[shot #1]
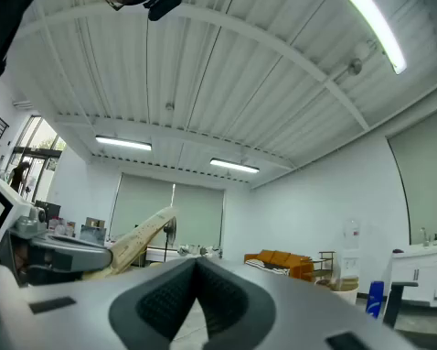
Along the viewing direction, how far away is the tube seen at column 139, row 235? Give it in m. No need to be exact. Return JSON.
{"answer_m": 0.2}
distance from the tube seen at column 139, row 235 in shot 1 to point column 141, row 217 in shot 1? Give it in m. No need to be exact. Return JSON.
{"answer_m": 4.3}
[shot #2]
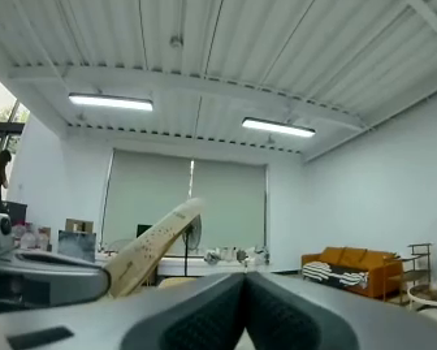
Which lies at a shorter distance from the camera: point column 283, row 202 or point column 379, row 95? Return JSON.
{"answer": "point column 379, row 95"}
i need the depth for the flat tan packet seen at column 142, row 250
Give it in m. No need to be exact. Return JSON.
{"answer_m": 0.2}
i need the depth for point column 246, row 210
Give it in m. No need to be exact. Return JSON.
{"answer_m": 4.4}
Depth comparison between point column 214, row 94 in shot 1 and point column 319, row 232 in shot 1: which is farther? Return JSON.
{"answer": "point column 319, row 232 in shot 1"}
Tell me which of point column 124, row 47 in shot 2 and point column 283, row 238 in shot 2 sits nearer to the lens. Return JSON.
{"answer": "point column 124, row 47 in shot 2"}
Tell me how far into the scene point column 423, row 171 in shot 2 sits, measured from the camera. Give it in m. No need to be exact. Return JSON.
{"answer_m": 1.9}
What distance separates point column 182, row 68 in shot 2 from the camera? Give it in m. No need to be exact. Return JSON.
{"answer_m": 2.3}
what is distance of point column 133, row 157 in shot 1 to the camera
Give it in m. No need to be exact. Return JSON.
{"answer_m": 3.7}
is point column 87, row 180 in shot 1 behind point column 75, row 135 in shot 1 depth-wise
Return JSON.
{"answer": true}
